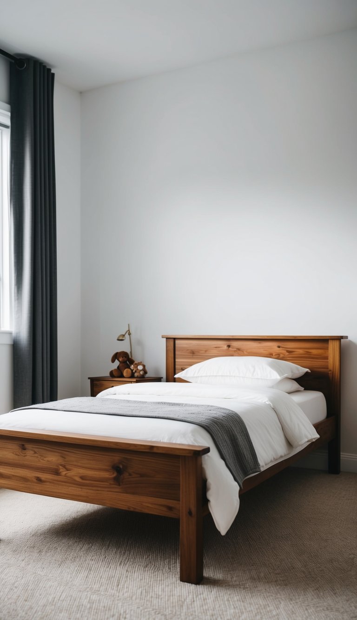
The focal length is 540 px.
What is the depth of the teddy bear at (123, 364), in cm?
405.1
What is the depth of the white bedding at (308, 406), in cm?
315.4
